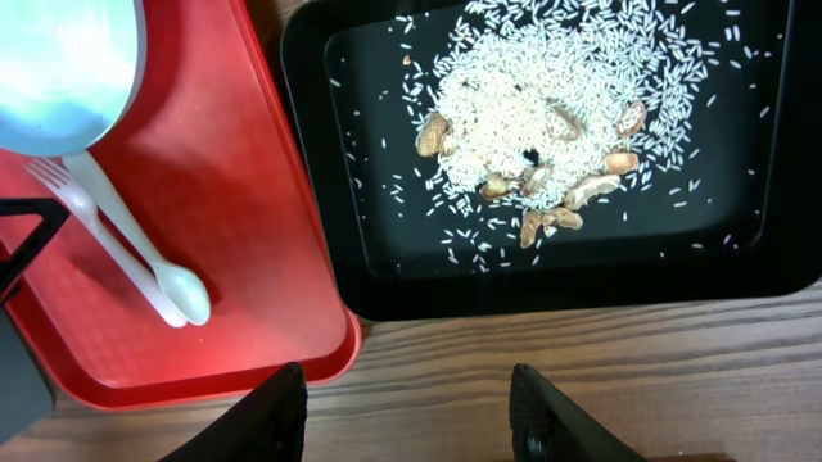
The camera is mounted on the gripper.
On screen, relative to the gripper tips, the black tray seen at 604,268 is higher.
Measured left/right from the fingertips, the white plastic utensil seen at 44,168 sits 11 inches left.
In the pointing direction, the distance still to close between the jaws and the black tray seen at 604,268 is 6 inches.
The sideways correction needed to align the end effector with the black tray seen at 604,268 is 5 inches right.
